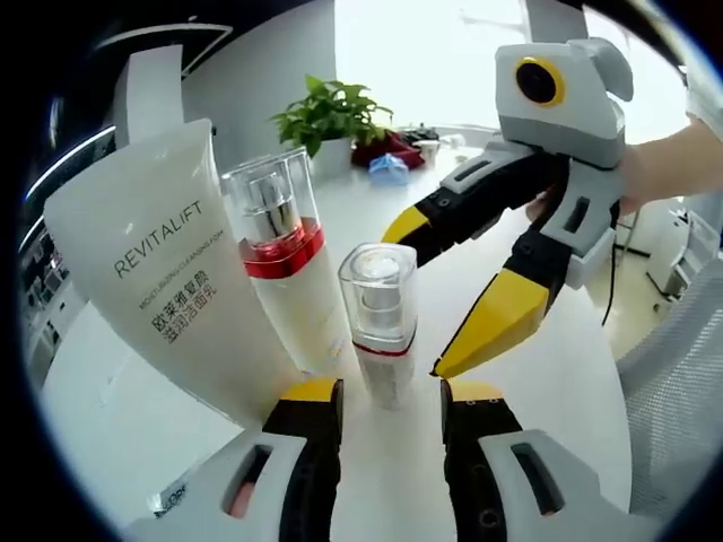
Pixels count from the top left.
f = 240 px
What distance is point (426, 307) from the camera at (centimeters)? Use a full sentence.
The camera sees point (426, 307) at a depth of 24.1 cm.

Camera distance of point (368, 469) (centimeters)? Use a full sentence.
Measured from the camera, point (368, 469) is 12.1 cm away.

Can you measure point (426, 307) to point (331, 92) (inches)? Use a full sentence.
The 3D distance between point (426, 307) and point (331, 92) comes to 30.6 in.

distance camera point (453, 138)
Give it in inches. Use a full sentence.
From where the picture was taken, point (453, 138) is about 51.6 in away.

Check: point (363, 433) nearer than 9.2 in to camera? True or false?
True.

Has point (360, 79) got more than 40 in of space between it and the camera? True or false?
True.

